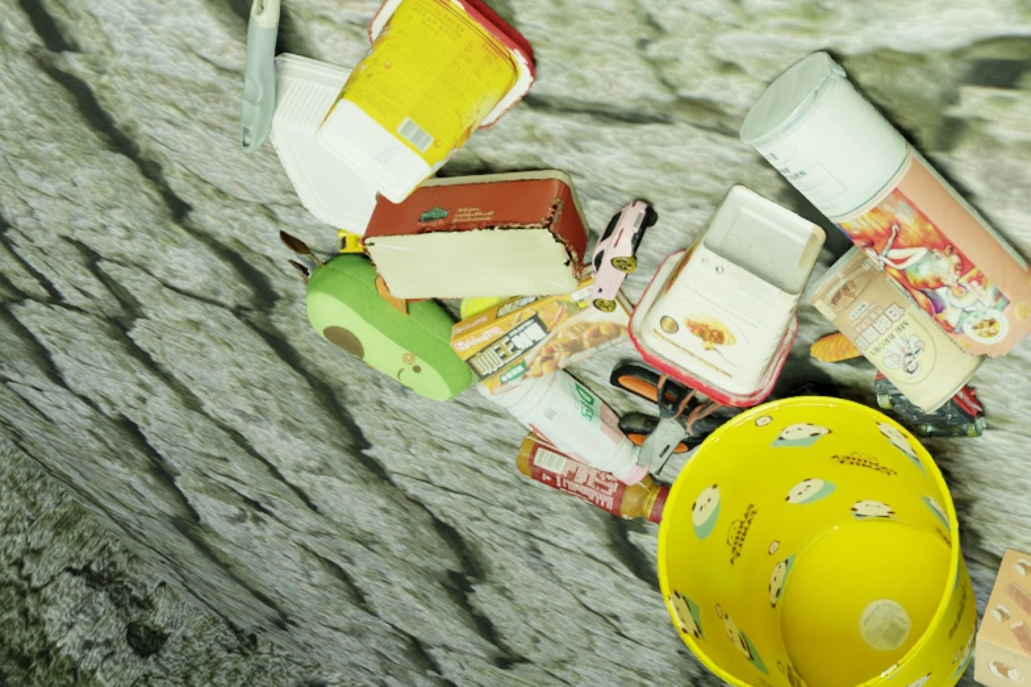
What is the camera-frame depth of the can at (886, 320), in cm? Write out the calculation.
Opposite edges: (825, 273), (959, 390)
True size across the view ≈ 12.2 cm
Apparent size = √((959 - 825)² + (390 - 273)²) = 178 px
Focal length ≈ 1210 px
Distance = focal length · true size / apparent size = 1210 · 12.2 / 178 = 82.9 cm
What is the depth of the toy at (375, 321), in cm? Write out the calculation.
Opposite edges: (289, 260), (473, 381)
True size across the view ≈ 22.1 cm
Apparent size = √((473 - 289)² + (381 - 260)²) = 220 px
Distance = focal length · true size / apparent size = 1210 · 22.1 / 220 = 121.5 cm
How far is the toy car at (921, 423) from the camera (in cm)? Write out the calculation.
Opposite edges: (877, 402), (984, 416)
True size across the view ≈ 8.1 cm
Apparent size = √((984 - 877)² + (416 - 402)²) = 108 px
Distance = focal length · true size / apparent size = 1210 · 8.1 / 108 = 90.8 cm
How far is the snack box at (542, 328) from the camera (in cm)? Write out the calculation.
Opposite edges: (460, 358), (622, 294)
True size across the view ≈ 15.2 cm
Apparent size = √((622 - 460)² + (358 - 294)²) = 174 px
Distance = focal length · true size / apparent size = 1210 · 15.2 / 174 = 105.7 cm
